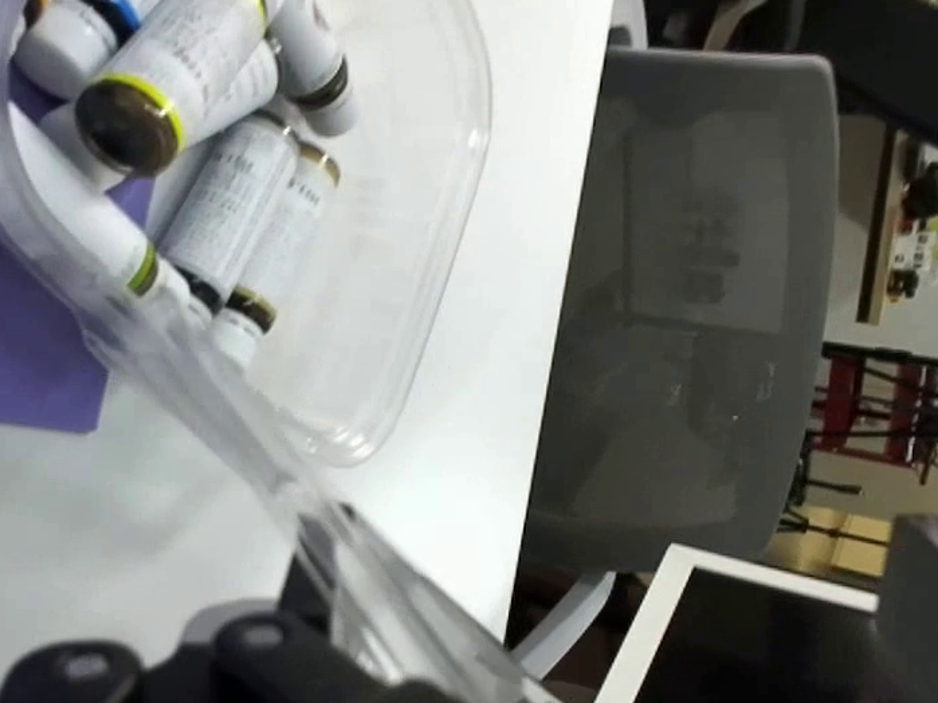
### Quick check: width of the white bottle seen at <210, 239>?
about 0.022 m

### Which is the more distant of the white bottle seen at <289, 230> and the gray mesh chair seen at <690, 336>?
the gray mesh chair

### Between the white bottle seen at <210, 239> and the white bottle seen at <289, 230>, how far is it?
about 0.036 m

